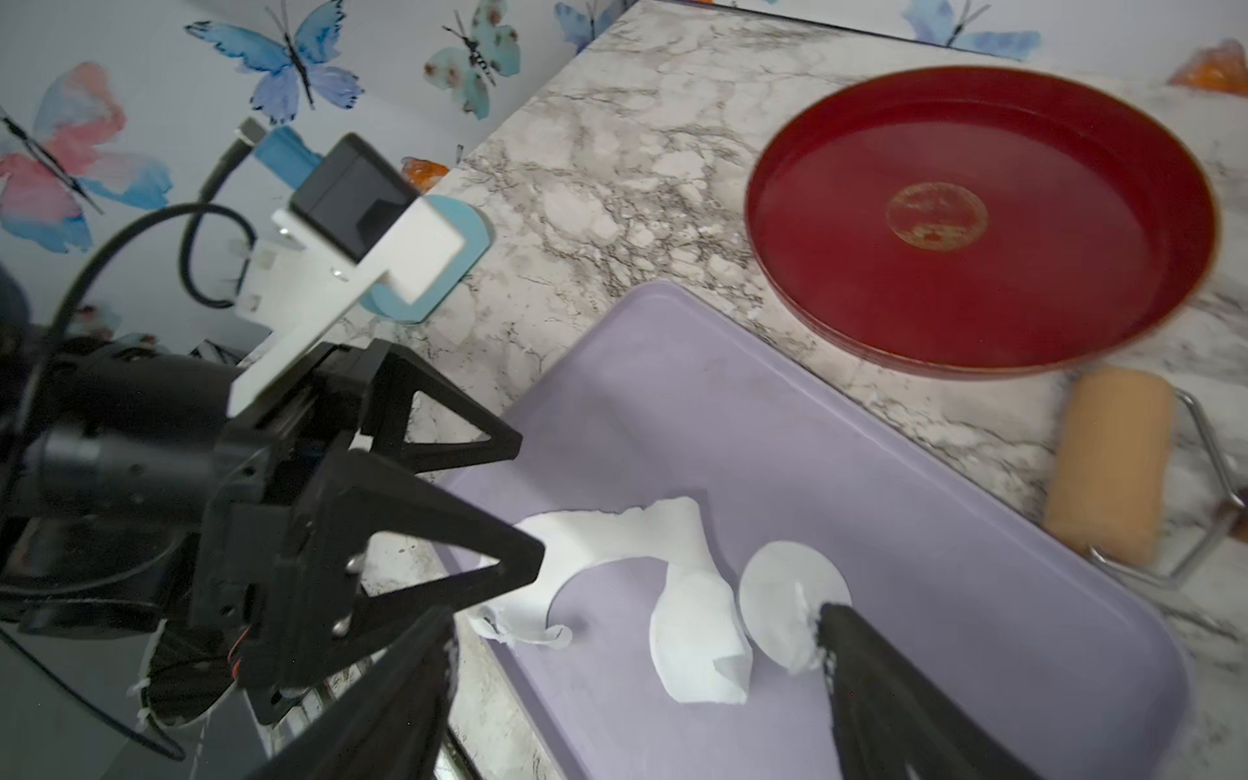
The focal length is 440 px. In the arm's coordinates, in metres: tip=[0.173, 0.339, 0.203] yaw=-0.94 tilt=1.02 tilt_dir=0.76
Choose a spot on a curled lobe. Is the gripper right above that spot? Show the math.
Curled lobe: pixel (695, 621)
Where the gripper would land: (699, 656)
Gap right in the image: about -0.001 m
Gap up in the image: about 0.017 m
Image right, in the arm's axes = (cos(yaw), sin(yaw)) = (cos(-0.94), sin(-0.94)) = (0.590, -0.808)
Image up, in the arm's axes = (-sin(yaw), cos(yaw)) = (0.808, 0.590)
Move = gap right * image right + gap up * image up = -0.001 * (0.590, -0.808) + 0.017 * (0.808, 0.590) = (0.013, 0.011) m
Target = tip + move = (0.173, 0.339) + (0.013, 0.011) = (0.186, 0.350) m
Distance to move = sqrt(0.013^2 + 0.011^2) = 0.017 m
Lined up (within 0.02 m)? 0.017 < 0.02, so yes
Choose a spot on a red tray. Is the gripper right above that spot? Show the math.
Red tray: pixel (979, 223)
Where the gripper would land: (699, 656)
Gap right in the image: about 0.242 m
Gap up in the image: about 0.278 m
Image right, in the arm's axes = (cos(yaw), sin(yaw)) = (cos(-0.94), sin(-0.94)) = (0.590, -0.808)
Image up, in the arm's axes = (-sin(yaw), cos(yaw)) = (0.808, 0.590)
Move = gap right * image right + gap up * image up = 0.242 * (0.590, -0.808) + 0.278 * (0.808, 0.590) = (0.367, -0.032) m
Target = tip + move = (0.173, 0.339) + (0.367, -0.032) = (0.540, 0.307) m
Distance to move = sqrt(0.367^2 + (-0.032)^2) = 0.368 m
Lined up (within 0.02 m)? 0.368 >= 0.02, so no
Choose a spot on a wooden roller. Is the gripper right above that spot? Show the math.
Wooden roller: pixel (1108, 466)
Where the gripper would land: (699, 656)
Gap right in the image: about 0.219 m
Gap up in the image: about 0.079 m
Image right, in the arm's axes = (cos(yaw), sin(yaw)) = (cos(-0.94), sin(-0.94)) = (0.590, -0.808)
Image up, in the arm's axes = (-sin(yaw), cos(yaw)) = (0.808, 0.590)
Move = gap right * image right + gap up * image up = 0.219 * (0.590, -0.808) + 0.079 * (0.808, 0.590) = (0.193, -0.130) m
Target = tip + move = (0.173, 0.339) + (0.193, -0.130) = (0.366, 0.209) m
Distance to move = sqrt(0.193^2 + (-0.130)^2) = 0.233 m
Lined up (within 0.02 m)? 0.233 >= 0.02, so no
